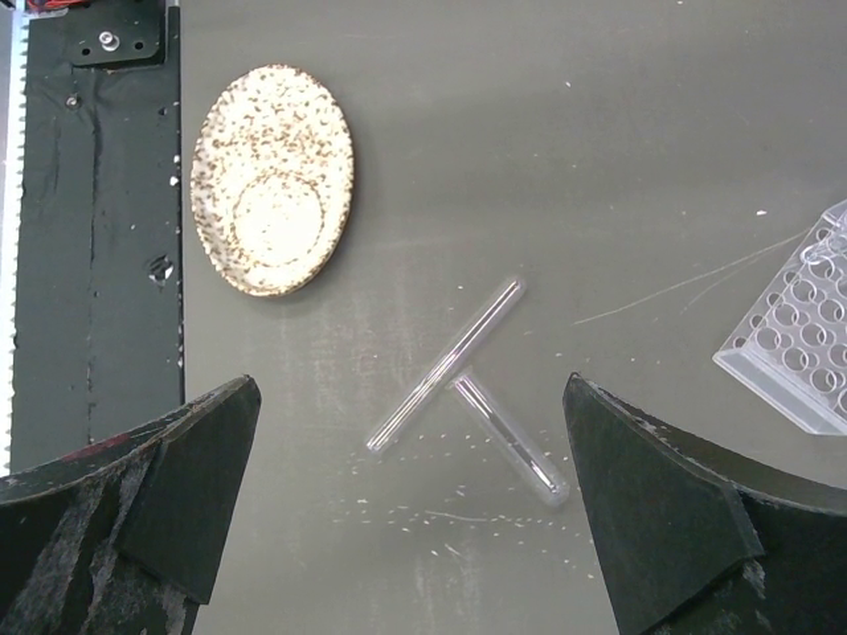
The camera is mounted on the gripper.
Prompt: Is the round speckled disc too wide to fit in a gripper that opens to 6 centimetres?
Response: Yes

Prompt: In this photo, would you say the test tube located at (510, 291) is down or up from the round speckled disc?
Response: down

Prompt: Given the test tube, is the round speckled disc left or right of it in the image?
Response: left

